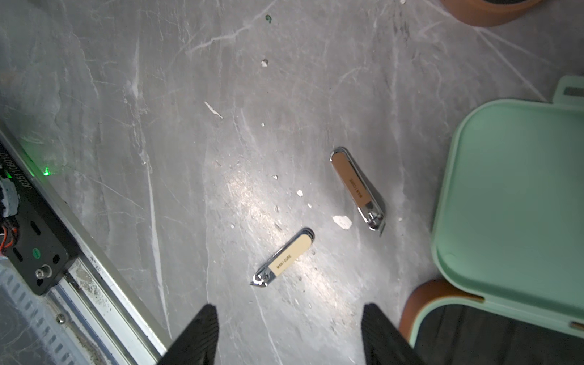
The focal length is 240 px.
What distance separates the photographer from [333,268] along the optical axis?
0.183 metres

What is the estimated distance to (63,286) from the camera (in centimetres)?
23.8

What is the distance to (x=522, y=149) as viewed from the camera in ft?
0.503

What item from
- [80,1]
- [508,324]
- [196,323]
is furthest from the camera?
[80,1]

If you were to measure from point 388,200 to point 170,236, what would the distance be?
0.180m

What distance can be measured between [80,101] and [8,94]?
3.66 inches

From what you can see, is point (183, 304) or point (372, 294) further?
point (183, 304)

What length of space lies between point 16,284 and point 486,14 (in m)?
0.459

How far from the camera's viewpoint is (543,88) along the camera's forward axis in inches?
5.83

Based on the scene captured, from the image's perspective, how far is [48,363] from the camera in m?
0.253

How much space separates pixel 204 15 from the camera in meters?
0.179

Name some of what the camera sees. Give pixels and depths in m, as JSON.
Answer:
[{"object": "mint case", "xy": [525, 212], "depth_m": 0.158}]

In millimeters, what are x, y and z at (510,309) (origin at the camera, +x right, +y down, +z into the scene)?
(130, 72, 156)

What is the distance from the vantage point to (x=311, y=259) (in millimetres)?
185

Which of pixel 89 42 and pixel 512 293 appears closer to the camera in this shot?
pixel 512 293

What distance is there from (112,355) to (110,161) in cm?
18.2

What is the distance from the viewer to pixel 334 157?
6.68 inches

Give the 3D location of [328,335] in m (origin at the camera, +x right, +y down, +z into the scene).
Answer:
(0.028, 0.110, 0.190)
